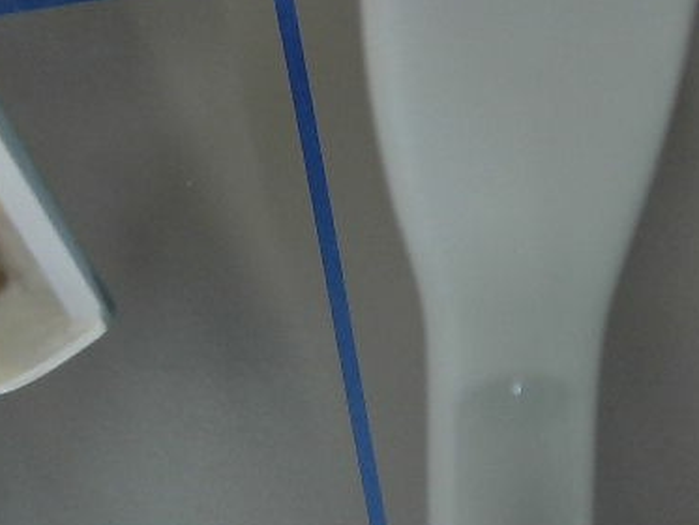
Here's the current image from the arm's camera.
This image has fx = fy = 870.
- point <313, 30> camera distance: 14.2 inches
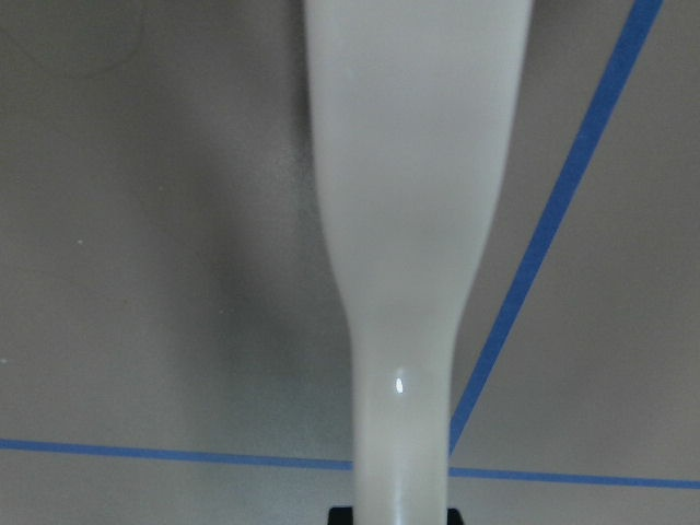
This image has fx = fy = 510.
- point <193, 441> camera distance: 12.3 inches
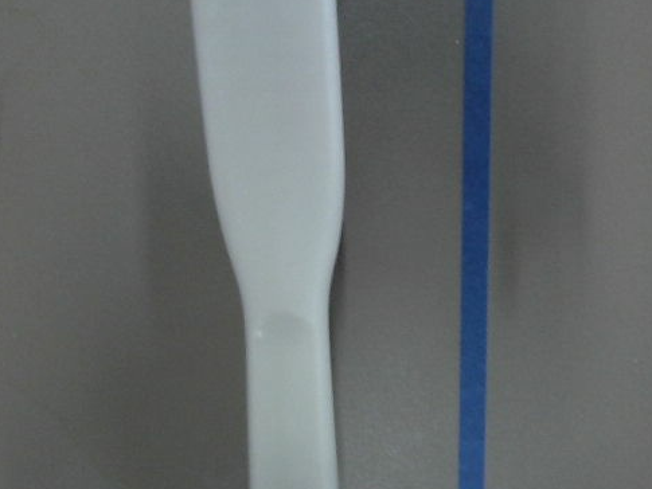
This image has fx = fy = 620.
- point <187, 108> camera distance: 8.8 inches
